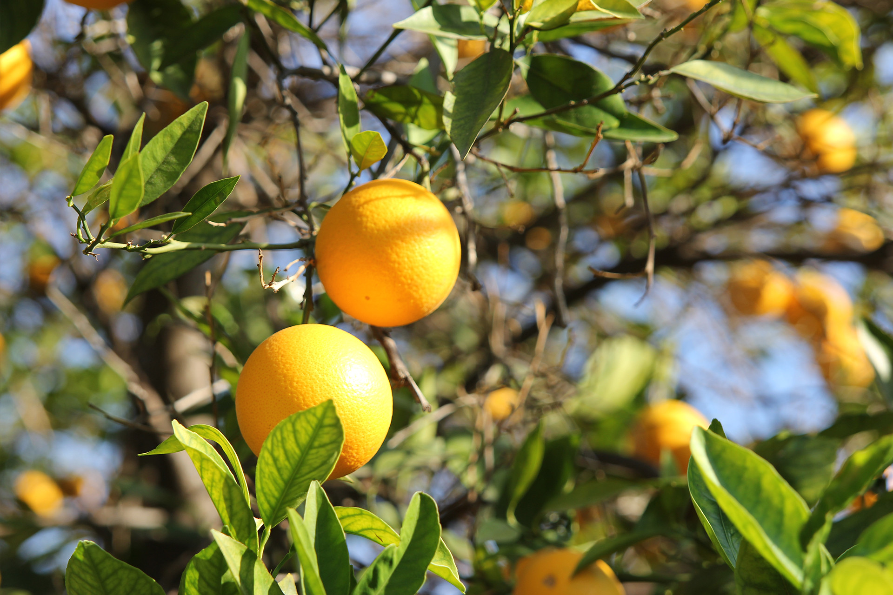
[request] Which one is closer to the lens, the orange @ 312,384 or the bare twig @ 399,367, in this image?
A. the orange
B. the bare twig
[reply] A. the orange
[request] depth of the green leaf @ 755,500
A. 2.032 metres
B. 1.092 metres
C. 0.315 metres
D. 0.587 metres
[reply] C. 0.315 metres
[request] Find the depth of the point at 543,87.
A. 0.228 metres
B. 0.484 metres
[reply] B. 0.484 metres
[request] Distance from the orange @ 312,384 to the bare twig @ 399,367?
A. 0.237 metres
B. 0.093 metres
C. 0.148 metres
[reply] B. 0.093 metres
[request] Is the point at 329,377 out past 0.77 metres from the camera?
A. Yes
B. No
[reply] B. No
